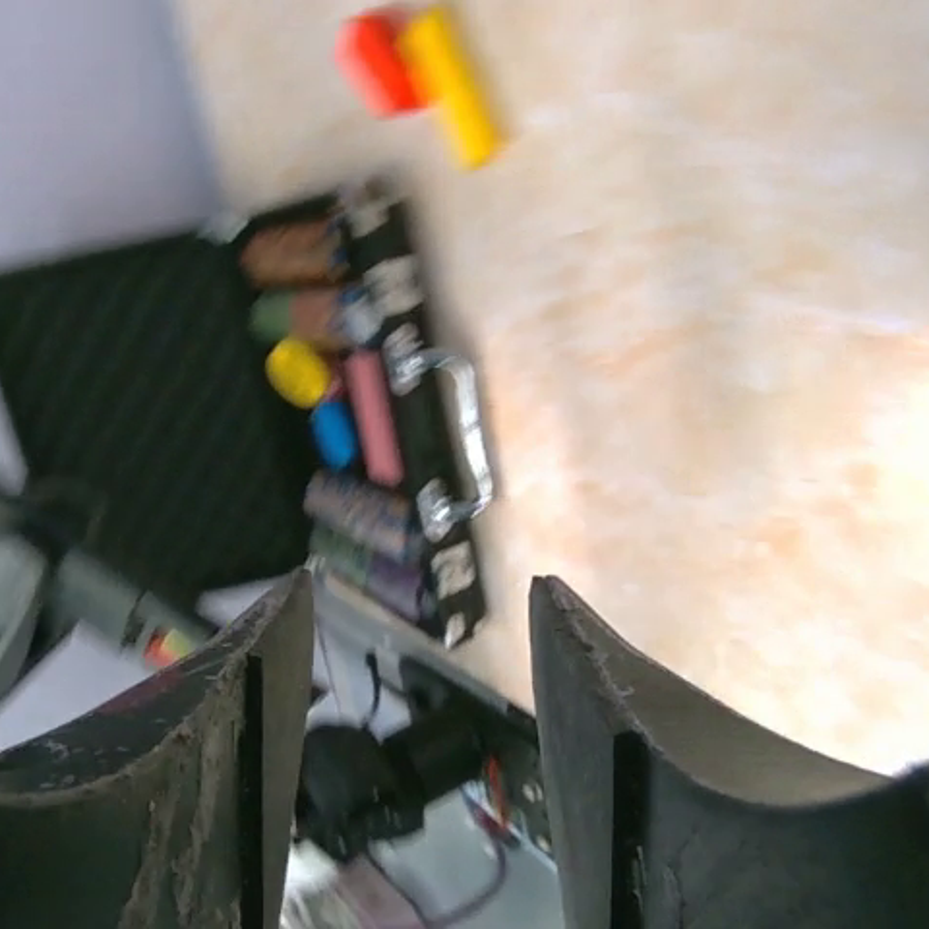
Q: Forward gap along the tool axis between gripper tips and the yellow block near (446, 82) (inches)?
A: 12.7in.
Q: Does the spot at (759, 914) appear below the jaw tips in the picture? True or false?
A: True.
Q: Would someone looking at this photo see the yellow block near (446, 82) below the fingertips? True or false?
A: False.
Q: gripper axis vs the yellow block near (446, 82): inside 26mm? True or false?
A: False.
